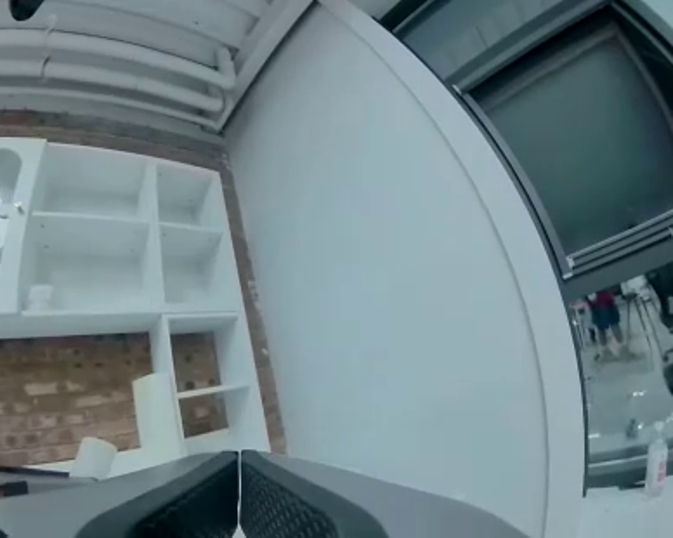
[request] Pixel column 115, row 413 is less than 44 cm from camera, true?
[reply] no
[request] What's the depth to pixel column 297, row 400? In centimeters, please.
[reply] 102.9 cm
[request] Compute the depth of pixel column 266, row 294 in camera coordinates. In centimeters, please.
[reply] 122.1 cm
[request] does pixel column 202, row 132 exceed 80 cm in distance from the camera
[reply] yes
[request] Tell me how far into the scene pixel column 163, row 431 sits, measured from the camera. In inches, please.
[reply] 19.4 in
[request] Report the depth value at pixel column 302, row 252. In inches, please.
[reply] 43.7 in
